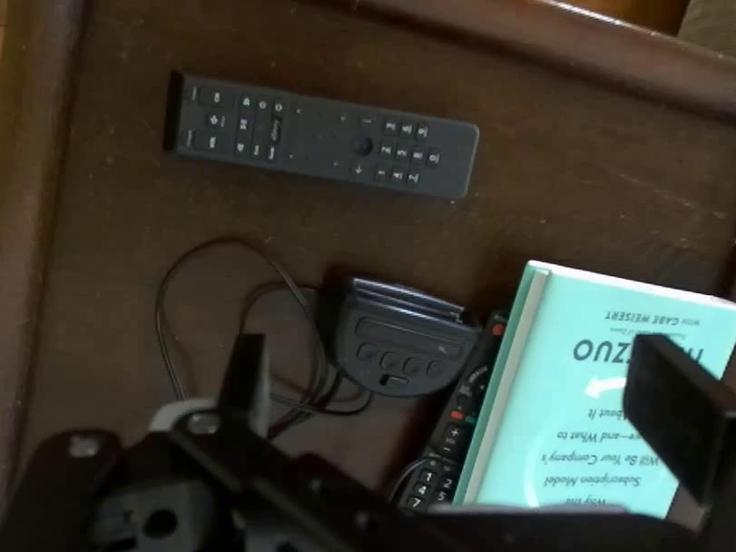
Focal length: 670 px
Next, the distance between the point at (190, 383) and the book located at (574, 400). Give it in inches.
9.7 in
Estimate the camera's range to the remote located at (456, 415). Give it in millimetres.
439 mm
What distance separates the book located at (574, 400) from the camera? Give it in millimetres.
425 mm
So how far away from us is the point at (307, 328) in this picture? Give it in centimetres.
43.3 cm
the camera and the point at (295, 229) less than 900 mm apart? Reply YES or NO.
YES
